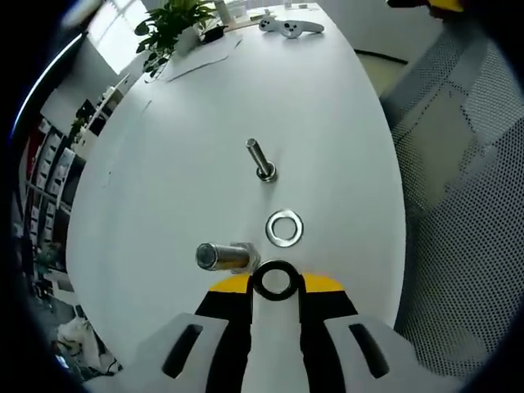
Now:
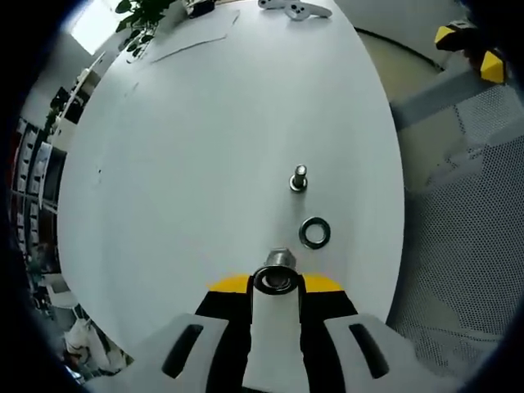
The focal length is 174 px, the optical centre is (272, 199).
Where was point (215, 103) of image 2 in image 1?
[209, 113]
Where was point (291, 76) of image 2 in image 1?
[278, 84]
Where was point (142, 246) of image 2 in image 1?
[131, 236]
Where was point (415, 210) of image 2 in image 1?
[419, 206]
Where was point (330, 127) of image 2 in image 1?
[309, 122]
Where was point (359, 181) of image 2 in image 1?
[341, 172]
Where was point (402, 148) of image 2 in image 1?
[396, 139]
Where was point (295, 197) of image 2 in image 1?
[265, 188]
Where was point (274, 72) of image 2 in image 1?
[263, 83]
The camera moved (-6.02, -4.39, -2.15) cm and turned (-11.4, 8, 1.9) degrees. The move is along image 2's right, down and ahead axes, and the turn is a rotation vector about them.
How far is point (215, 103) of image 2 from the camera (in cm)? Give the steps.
Match in image 1: (209, 113)
Lens distortion: too large to triangulate
Estimated depth ≈ 23.0 cm
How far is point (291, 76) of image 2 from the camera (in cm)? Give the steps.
Match in image 1: (278, 84)
Lens distortion: too large to triangulate
Estimated depth ≈ 22.5 cm
